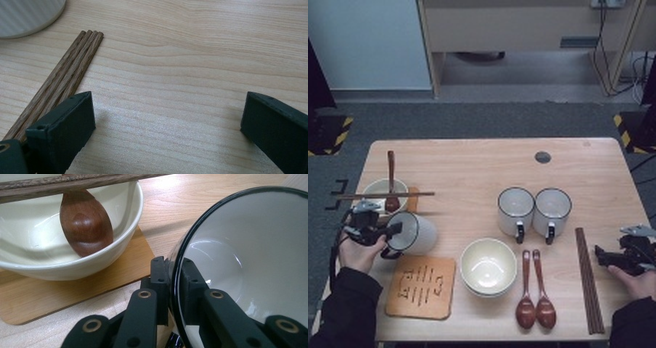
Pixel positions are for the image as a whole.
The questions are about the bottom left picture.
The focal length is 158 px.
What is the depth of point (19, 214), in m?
0.14
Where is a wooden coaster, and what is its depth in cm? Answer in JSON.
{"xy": [54, 297], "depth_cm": 13.9}
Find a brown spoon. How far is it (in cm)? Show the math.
Position in the image: (85, 228)
Endpoints: (62, 229), (106, 212)
Apparent size = √((106 − 62)² + (229 − 212)²) = 47 px
Actual size ≈ 4.0 cm
Depth = focal length × actual size / apparent size = 158 × 4.0 / 47 = 13.4 cm
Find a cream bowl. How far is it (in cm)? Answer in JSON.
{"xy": [73, 261], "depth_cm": 8.7}
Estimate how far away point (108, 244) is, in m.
0.15
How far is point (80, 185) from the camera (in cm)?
10.9
